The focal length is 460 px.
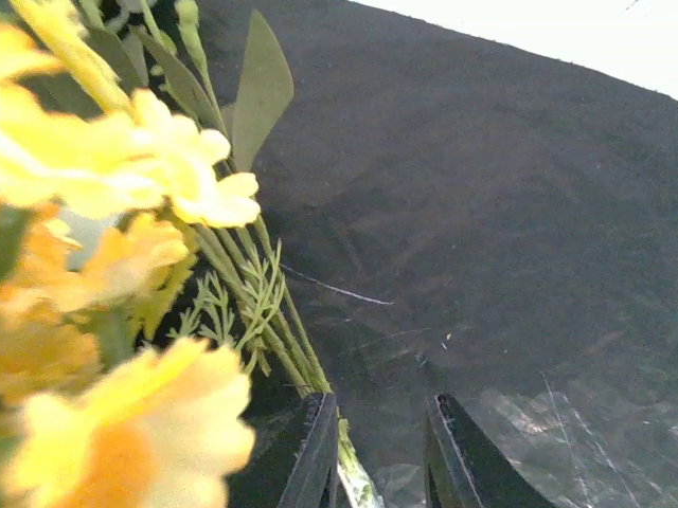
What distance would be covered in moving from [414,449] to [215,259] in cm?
8.6

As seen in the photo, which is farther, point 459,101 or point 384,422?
point 459,101

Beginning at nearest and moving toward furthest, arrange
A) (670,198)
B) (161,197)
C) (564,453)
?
(161,197) < (564,453) < (670,198)

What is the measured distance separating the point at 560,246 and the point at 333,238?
84 mm

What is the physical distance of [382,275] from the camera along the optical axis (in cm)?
15.9

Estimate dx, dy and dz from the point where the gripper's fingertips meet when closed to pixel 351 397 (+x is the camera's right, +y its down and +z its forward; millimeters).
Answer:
(-5, 12, 54)

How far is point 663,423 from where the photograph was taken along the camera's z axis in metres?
0.15

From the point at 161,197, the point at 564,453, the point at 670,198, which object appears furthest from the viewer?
the point at 670,198

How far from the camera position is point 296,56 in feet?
0.59

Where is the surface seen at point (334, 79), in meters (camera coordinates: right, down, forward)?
(-0.002, -0.068, 0.179)

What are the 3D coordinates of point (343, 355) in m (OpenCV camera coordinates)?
(0.002, 0.033, 0.152)

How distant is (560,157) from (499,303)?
65mm

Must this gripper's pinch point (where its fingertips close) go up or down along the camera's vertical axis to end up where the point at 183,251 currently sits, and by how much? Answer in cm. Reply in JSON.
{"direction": "up", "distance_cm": 3.5}

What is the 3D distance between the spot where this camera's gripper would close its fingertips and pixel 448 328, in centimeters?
6.7

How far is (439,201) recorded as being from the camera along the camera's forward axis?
16.7cm

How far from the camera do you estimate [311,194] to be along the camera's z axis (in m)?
0.17

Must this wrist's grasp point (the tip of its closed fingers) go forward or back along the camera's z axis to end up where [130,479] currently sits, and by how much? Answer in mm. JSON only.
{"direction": "back", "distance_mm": 57}

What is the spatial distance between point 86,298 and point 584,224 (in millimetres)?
166

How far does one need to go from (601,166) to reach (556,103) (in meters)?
0.03

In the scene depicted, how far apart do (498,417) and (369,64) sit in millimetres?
140

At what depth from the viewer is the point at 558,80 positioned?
181mm

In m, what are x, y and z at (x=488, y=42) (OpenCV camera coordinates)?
(0.062, -0.088, 0.184)

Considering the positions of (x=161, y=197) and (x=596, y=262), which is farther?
(x=596, y=262)

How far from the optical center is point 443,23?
0.612 feet

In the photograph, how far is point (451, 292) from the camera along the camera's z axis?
158 mm

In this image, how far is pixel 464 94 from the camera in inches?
7.01

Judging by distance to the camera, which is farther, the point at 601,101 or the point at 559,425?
the point at 601,101
